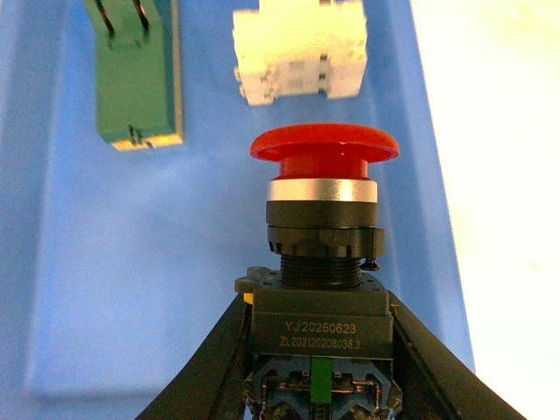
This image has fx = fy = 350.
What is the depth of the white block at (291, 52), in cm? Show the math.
Actual size ≈ 7.4 cm
Opposite edges: (235, 52), (366, 52)
Size in the image = 366 - 235 = 131 px
Depth = focal length × actual size / size in the image = 350 × 7.4 / 131 = 19.8 cm
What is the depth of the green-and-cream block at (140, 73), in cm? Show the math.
Actual size ≈ 5.0 cm
Opposite edges: (95, 76), (180, 72)
Size in the image = √((180 - 95)² + (76 - 72)²) = 85 px
Depth = focal length × actual size / size in the image = 350 × 5.0 / 85 = 20.6 cm
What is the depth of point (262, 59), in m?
0.197
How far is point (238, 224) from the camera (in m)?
0.213
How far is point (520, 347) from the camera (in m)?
0.191
